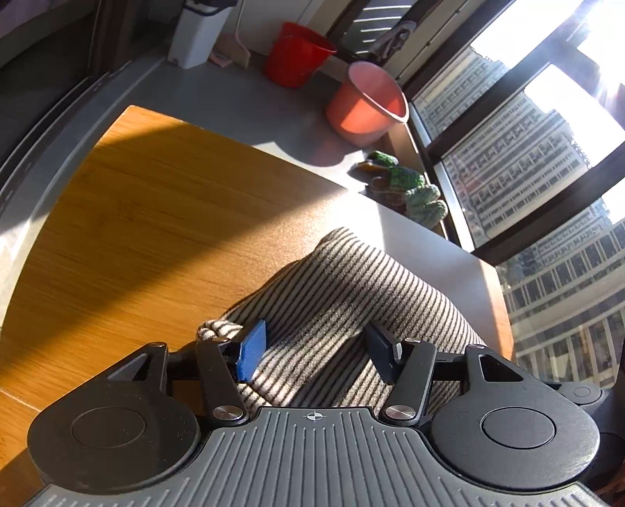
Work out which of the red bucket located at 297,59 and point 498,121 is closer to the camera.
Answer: I'd say point 498,121.
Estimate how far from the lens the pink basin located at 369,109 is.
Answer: Around 1.254 m.
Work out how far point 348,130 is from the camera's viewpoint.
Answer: About 1.386 m.
